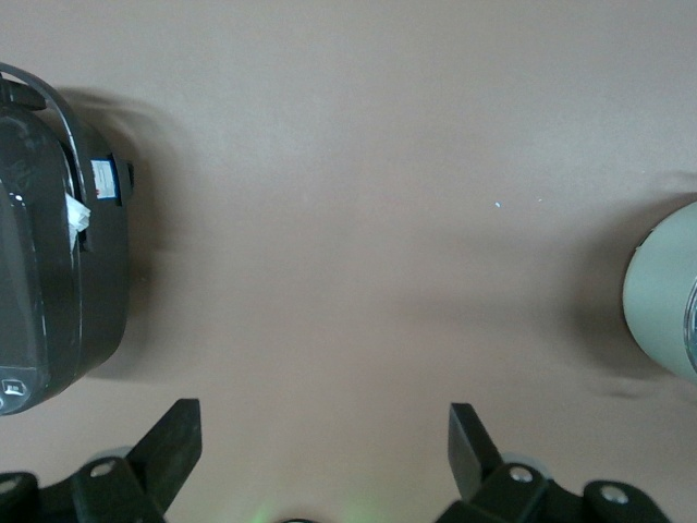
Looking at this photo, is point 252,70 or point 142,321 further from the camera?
point 142,321

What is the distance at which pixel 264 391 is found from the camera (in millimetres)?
636

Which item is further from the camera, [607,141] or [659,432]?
[659,432]

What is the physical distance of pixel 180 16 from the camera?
53.6cm

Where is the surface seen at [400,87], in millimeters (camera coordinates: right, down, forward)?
(62, -230, 541)

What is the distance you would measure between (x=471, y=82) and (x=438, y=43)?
6.4cm

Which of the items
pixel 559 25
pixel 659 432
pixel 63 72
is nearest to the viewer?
pixel 559 25

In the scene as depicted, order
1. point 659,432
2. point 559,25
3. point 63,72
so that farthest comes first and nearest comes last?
point 659,432
point 63,72
point 559,25

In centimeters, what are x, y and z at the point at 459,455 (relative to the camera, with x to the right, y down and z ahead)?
(3.7, 6.5, 14.4)

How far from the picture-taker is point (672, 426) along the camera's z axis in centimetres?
61.3

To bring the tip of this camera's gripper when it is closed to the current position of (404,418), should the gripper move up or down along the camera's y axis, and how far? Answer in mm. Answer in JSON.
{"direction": "down", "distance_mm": 167}

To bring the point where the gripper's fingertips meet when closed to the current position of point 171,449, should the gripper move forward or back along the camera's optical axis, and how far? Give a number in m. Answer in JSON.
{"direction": "back", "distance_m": 0.037}

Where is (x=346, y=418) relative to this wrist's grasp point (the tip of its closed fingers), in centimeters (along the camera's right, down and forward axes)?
(0.3, 16.9, 47.3)

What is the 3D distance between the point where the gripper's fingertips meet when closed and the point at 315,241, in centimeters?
43.5

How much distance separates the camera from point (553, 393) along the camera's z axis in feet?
2.009

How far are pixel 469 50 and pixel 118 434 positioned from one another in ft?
2.494

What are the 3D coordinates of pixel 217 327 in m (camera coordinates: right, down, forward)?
(-0.198, 0.090, 0.619)

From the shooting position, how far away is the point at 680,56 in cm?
51.8

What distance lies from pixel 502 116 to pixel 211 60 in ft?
1.259

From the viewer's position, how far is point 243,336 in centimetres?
62.0

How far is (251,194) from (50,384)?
1.056 ft

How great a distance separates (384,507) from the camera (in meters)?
0.665

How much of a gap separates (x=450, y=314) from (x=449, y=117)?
0.267 meters

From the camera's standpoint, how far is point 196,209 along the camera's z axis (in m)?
0.586

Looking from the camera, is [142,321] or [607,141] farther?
[142,321]

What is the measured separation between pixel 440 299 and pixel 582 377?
23.8 cm

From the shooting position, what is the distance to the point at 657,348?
51.4 cm
